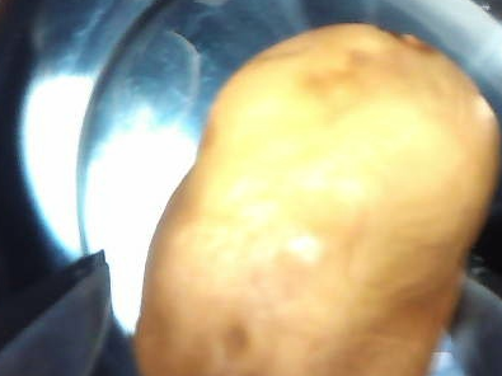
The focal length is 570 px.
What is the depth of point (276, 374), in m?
0.087
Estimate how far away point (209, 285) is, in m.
0.090
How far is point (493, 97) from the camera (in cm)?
15.1
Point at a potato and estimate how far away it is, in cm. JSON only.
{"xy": [317, 231], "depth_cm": 8.8}
